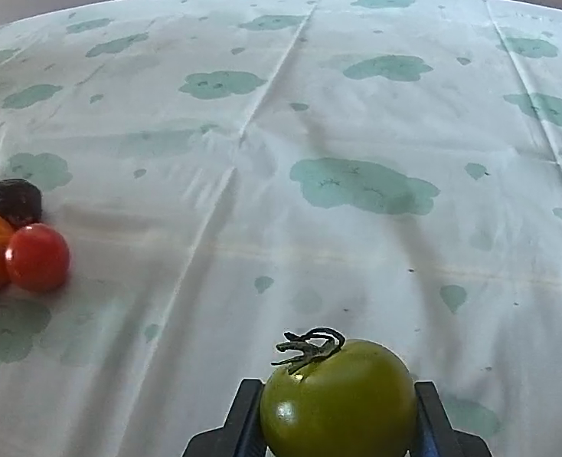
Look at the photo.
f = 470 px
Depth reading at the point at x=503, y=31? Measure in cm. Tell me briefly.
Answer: The range from the camera to the point at x=503, y=31 is 38.8 cm.
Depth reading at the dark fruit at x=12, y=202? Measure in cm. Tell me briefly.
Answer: The range from the camera to the dark fruit at x=12, y=202 is 21.5 cm.
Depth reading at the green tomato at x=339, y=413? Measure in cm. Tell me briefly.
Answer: The range from the camera to the green tomato at x=339, y=413 is 9.3 cm.
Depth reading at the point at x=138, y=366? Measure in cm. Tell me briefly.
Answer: The range from the camera to the point at x=138, y=366 is 16.7 cm.
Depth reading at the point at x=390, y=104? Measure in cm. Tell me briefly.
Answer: The range from the camera to the point at x=390, y=104 is 28.8 cm.
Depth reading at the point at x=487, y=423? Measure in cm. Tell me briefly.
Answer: The range from the camera to the point at x=487, y=423 is 13.7 cm.
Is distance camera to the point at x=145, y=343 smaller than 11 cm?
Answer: No.
